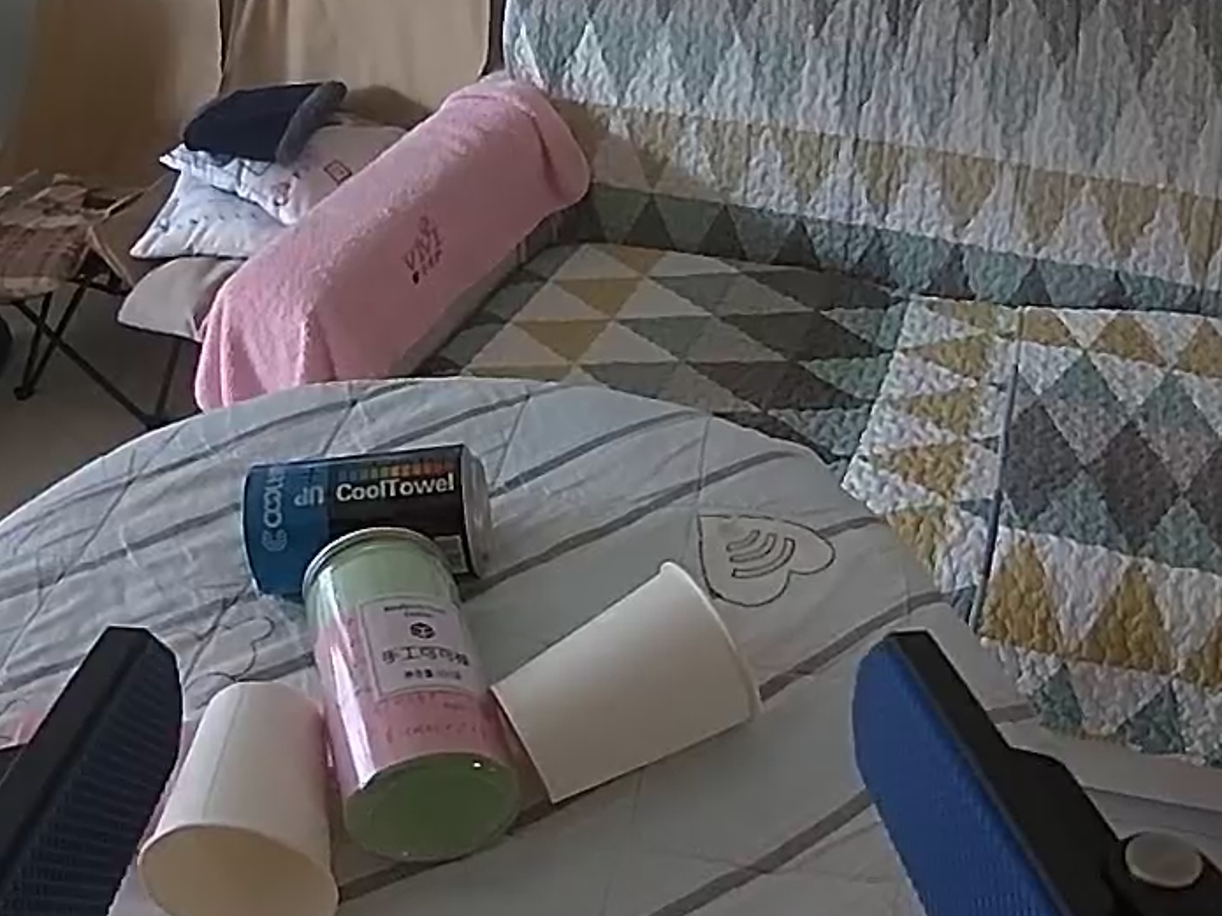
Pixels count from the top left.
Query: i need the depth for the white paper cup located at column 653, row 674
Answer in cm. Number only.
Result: 40.0
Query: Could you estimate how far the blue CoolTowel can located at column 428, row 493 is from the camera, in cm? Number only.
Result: 50.1
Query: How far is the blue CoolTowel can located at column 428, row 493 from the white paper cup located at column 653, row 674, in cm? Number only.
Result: 14.9
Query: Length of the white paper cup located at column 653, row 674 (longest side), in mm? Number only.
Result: 90
